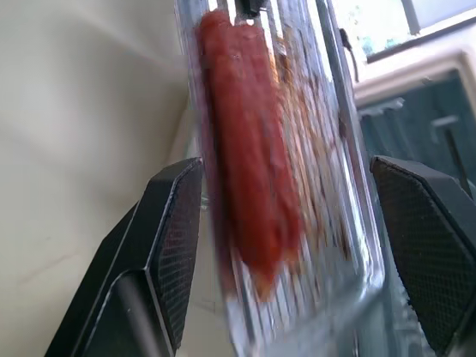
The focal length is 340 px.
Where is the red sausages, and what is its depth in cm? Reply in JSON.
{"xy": [248, 134], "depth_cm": 10.9}
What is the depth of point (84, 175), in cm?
17.4
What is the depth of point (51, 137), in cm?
16.5
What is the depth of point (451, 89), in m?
0.293
